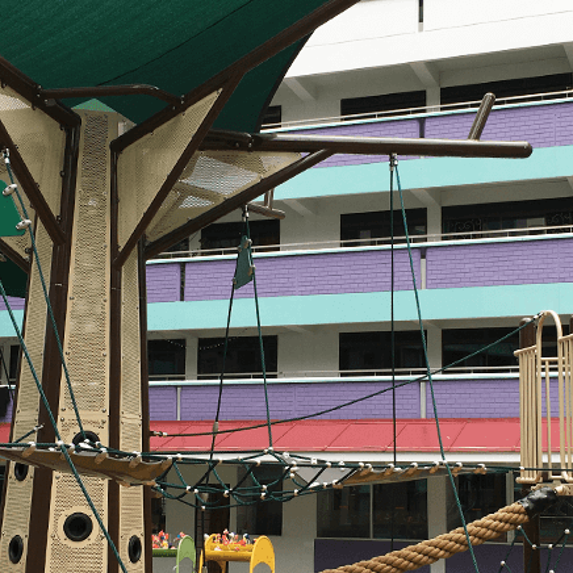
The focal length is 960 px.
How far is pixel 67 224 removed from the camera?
634 cm

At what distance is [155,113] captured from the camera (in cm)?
672

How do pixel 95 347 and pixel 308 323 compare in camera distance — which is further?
pixel 308 323

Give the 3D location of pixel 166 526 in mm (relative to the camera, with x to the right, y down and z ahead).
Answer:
(-2650, 5281, 21001)

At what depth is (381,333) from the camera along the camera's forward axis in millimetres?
20510

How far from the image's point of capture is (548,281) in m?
17.6

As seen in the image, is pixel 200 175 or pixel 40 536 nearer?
pixel 40 536

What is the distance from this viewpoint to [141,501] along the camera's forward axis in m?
6.32

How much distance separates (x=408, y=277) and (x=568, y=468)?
1176 centimetres

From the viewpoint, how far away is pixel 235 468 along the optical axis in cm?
2077

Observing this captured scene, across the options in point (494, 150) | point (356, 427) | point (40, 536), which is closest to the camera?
point (40, 536)

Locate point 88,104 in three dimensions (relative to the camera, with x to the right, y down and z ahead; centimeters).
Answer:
(-135, -124, 673)

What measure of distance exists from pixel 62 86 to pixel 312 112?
53.5 ft

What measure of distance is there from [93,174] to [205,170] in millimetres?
982

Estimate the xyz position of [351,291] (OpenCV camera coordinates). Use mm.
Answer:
(1299, 94, 19113)

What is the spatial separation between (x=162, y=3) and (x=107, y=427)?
2645mm

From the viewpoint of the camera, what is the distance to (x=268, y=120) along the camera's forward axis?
23.3 meters

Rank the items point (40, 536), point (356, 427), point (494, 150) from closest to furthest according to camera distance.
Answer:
point (40, 536)
point (494, 150)
point (356, 427)

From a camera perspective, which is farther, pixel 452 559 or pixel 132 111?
pixel 452 559

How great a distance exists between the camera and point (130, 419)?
637 centimetres

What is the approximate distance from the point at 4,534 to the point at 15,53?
3074 mm

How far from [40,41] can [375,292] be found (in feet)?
43.1

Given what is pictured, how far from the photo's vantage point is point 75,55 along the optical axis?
6.36 metres
